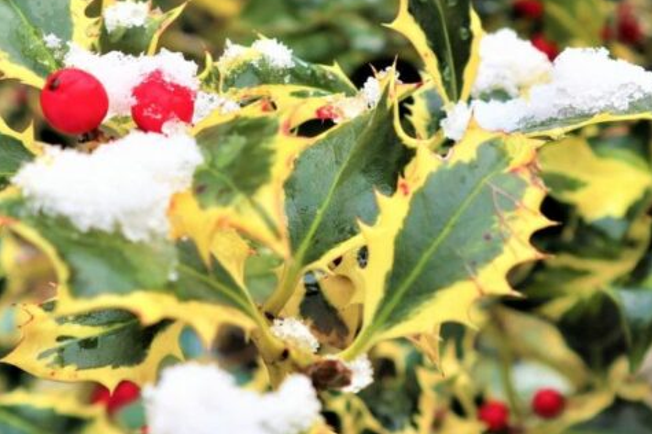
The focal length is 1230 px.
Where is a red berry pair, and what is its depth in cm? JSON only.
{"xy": [94, 103], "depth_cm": 14.8}
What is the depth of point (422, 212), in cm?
15.2
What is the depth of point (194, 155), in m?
0.136
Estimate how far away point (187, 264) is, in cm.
13.6
